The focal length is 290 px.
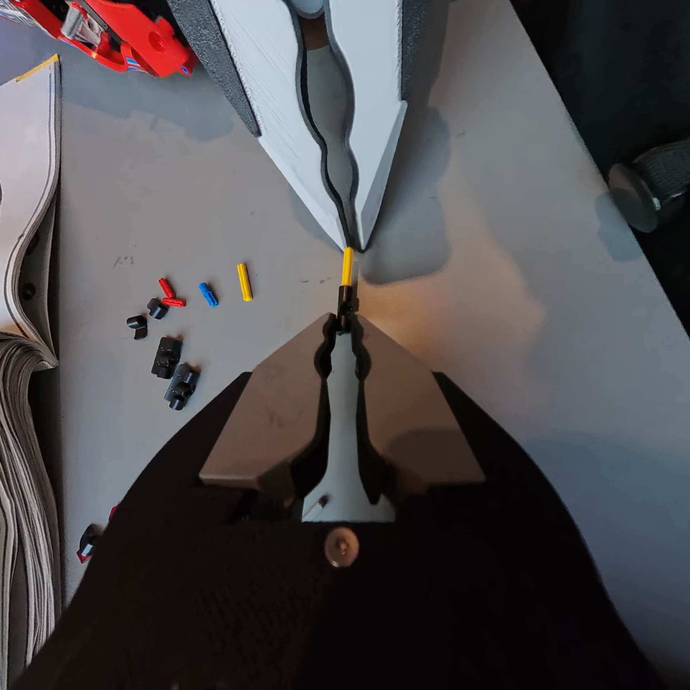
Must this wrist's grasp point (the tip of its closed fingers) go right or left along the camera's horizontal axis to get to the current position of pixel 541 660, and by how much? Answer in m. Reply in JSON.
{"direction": "right", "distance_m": 0.027}

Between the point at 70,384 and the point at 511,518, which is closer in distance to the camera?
the point at 511,518

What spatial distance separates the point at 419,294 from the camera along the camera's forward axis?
15.1 cm

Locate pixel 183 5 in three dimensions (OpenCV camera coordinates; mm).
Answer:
(-54, -114, 97)

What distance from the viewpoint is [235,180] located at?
0.618ft

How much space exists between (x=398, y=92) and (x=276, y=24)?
0.047 m

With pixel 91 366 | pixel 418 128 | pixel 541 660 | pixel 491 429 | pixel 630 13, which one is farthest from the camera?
pixel 91 366

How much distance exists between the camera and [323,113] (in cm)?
17.9

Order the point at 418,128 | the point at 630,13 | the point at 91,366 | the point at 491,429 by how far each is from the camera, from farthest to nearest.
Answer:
the point at 91,366
the point at 418,128
the point at 630,13
the point at 491,429

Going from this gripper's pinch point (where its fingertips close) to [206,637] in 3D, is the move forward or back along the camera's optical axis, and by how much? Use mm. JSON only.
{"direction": "back", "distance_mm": 112}

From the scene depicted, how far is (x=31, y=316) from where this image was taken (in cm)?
20.5

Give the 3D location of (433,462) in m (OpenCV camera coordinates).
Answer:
(0.021, 0.027, 0.068)

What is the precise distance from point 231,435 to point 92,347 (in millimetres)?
192

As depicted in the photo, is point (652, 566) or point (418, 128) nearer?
point (652, 566)

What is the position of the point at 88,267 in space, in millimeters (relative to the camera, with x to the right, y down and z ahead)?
(-185, -56, 209)

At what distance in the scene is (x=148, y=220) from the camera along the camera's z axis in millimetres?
201

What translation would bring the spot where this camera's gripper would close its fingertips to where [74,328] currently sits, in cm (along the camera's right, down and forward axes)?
(-19.0, 0.3, 5.2)

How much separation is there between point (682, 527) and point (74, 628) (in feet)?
0.623

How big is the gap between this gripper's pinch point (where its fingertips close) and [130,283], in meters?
0.156

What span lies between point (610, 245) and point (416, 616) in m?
0.167

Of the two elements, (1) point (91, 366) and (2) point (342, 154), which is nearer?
(2) point (342, 154)

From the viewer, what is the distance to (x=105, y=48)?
186 millimetres

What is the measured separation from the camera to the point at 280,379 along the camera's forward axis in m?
0.093

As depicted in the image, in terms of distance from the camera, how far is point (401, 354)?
0.339 ft

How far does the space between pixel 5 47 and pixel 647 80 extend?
0.492 meters

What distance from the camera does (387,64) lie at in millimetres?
106
